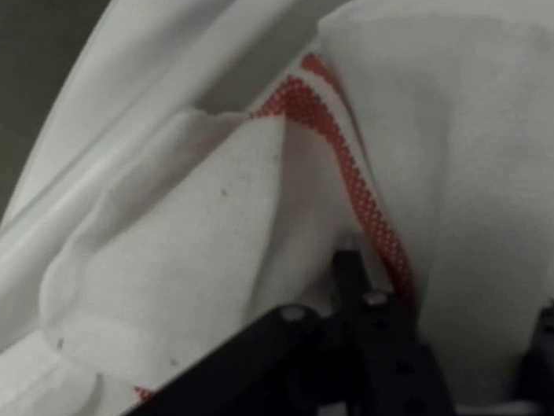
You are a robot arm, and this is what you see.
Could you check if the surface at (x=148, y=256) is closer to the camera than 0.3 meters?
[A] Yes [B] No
A
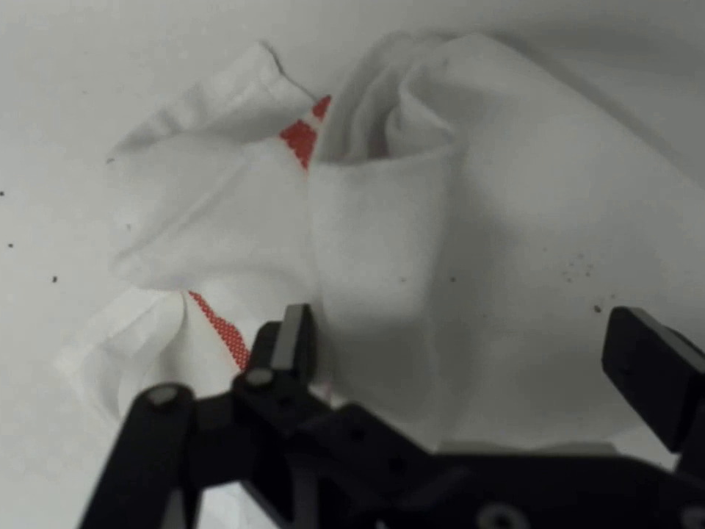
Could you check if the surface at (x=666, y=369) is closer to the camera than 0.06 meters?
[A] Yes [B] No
B
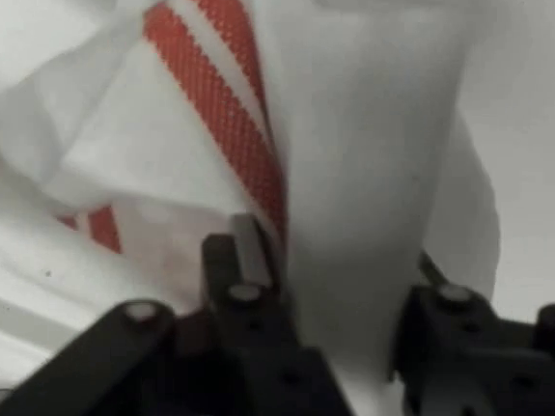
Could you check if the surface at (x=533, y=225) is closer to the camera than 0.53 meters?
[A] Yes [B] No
A
